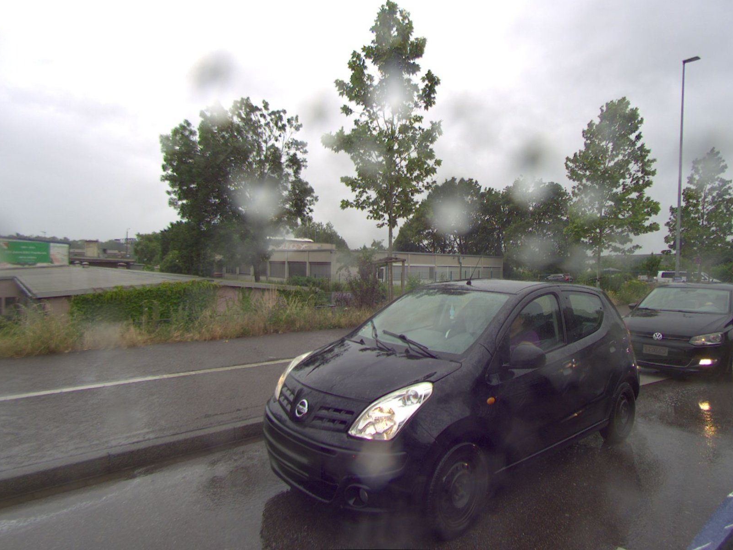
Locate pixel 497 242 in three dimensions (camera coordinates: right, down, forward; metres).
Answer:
(20.35, -4.83, 69.81)

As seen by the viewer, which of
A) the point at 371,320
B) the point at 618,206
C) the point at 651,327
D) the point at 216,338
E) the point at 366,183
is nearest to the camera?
the point at 371,320

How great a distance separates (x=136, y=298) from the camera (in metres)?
18.0

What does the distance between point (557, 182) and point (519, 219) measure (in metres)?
8.13

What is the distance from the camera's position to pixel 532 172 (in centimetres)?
6706

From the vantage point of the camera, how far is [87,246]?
5955 centimetres

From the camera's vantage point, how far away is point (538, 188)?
62221mm

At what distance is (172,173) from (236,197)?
4762mm

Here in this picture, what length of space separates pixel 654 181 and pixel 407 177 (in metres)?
13.0

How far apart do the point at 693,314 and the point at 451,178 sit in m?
71.9

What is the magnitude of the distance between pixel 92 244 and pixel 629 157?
59.1 m

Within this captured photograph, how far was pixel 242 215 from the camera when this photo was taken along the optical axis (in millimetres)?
32983

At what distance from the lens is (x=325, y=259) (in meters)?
48.1

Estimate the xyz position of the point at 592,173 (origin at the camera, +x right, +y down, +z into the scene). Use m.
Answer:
(9.60, -4.15, 18.99)

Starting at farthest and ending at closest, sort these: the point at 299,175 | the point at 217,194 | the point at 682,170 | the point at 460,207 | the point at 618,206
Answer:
the point at 460,207
the point at 299,175
the point at 217,194
the point at 682,170
the point at 618,206

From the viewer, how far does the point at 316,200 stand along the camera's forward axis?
37186 mm

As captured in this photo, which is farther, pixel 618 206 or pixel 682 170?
pixel 682 170

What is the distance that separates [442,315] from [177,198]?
35.5 metres

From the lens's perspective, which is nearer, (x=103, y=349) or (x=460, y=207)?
(x=103, y=349)

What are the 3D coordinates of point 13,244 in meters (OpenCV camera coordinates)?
(-34.72, -2.86, 45.65)

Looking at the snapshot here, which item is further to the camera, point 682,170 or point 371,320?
point 682,170

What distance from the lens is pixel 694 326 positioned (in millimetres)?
6568

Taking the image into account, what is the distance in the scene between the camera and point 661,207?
62.5 ft
